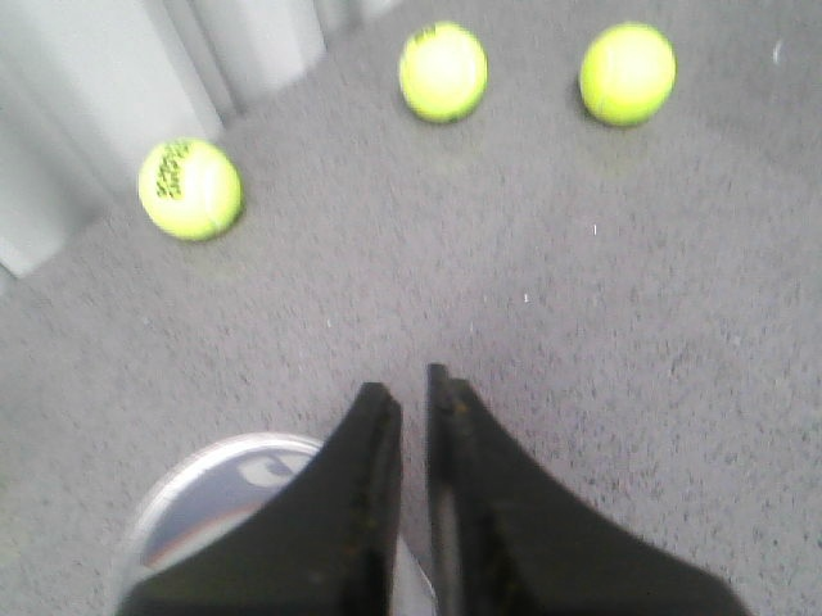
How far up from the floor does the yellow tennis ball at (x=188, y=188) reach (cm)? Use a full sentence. The yellow tennis ball at (x=188, y=188) rises 6.3 cm from the floor.
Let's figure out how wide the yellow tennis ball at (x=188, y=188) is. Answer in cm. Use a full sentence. The physical width of the yellow tennis ball at (x=188, y=188) comes out to 7.3 cm.
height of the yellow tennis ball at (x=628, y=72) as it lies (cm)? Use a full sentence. The yellow tennis ball at (x=628, y=72) rises 6.6 cm from the floor.
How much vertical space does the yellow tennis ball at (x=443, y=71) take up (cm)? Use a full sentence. The yellow tennis ball at (x=443, y=71) rises 6.7 cm from the floor.
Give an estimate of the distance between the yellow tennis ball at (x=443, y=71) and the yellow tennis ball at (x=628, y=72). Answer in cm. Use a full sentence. The direct distance between the yellow tennis ball at (x=443, y=71) and the yellow tennis ball at (x=628, y=72) works out to 13.3 cm.
